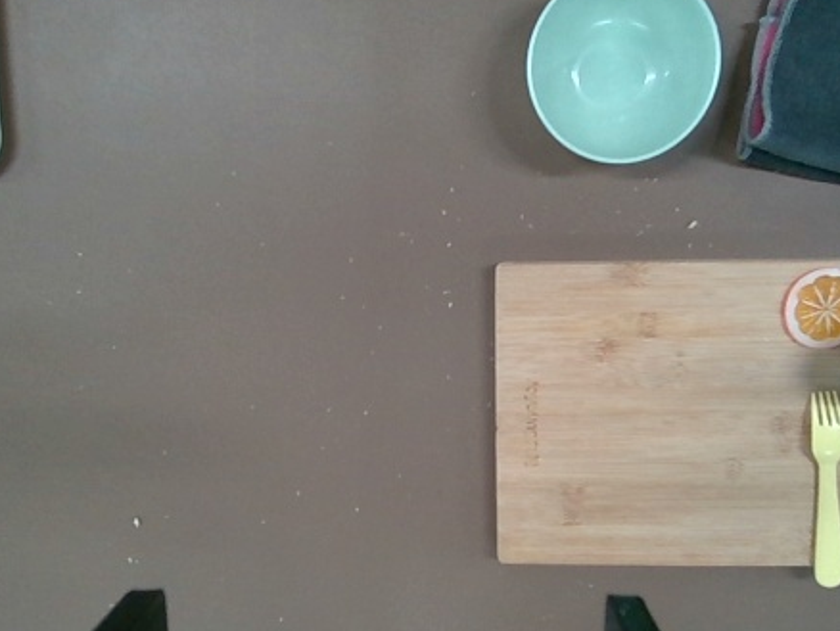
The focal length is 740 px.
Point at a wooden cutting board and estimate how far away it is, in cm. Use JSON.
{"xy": [656, 386], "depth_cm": 54.5}
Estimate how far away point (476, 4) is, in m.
0.509
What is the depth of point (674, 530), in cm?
57.0
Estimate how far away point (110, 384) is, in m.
0.591
